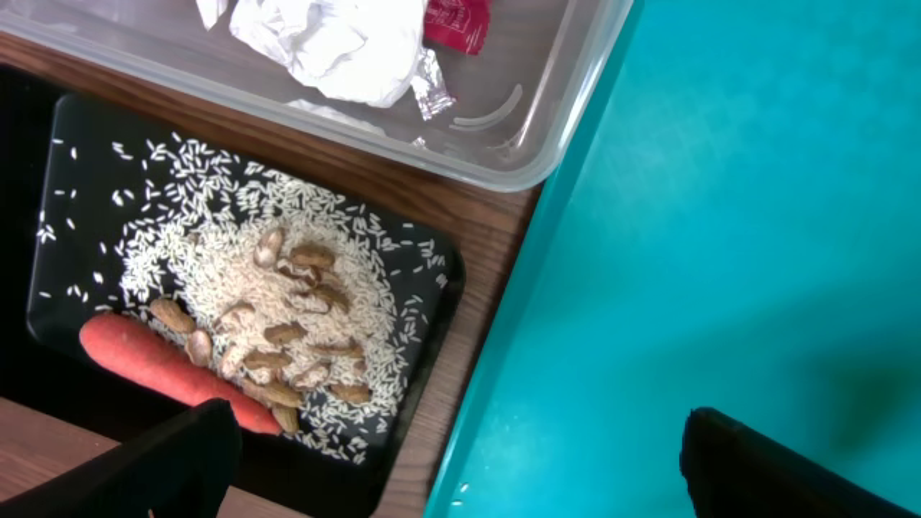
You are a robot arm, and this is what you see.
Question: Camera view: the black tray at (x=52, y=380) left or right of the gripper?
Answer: left

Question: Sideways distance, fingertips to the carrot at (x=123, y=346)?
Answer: 204 millimeters left

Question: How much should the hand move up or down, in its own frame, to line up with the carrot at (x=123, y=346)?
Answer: 96 millimeters down

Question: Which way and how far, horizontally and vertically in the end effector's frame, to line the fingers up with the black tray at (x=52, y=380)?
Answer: 265 millimeters left, then 129 millimeters down

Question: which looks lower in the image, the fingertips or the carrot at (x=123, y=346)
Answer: the fingertips

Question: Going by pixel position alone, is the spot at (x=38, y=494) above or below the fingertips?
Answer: below

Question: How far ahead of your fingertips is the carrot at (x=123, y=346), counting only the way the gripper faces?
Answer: 156 millimeters

